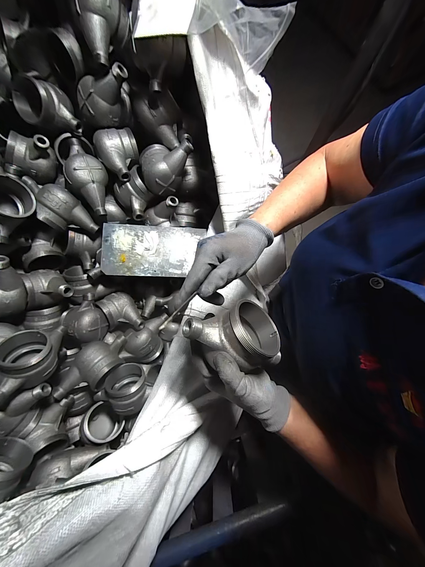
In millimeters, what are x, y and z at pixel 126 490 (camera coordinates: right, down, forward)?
(-111, 268, 286)

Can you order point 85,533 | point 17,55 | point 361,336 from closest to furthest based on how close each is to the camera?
point 361,336 < point 85,533 < point 17,55

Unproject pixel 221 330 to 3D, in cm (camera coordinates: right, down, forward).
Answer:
(1.1, 5.7, 26.8)

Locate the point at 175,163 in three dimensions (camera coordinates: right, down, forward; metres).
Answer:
(-0.076, -0.250, 0.461)

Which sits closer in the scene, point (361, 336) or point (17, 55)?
point (361, 336)

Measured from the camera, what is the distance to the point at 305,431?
0.284m

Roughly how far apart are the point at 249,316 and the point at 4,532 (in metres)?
0.345

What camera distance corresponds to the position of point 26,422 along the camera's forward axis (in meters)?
0.414

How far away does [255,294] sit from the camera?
541 mm

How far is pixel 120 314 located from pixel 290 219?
435mm

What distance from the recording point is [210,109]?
0.404 metres

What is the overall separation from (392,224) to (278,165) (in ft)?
1.512

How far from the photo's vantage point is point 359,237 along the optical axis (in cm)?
22.5

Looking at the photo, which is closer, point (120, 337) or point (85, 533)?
point (85, 533)

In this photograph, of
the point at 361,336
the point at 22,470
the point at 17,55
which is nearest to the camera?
the point at 361,336

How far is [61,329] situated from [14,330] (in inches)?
3.09

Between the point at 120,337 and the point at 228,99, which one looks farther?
the point at 120,337

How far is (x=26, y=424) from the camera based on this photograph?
0.412 meters

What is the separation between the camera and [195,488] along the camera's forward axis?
405 millimetres

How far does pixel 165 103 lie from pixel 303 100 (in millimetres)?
1253

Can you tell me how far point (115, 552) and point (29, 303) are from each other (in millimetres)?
429

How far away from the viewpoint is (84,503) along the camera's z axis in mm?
268

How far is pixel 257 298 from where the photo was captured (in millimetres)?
539
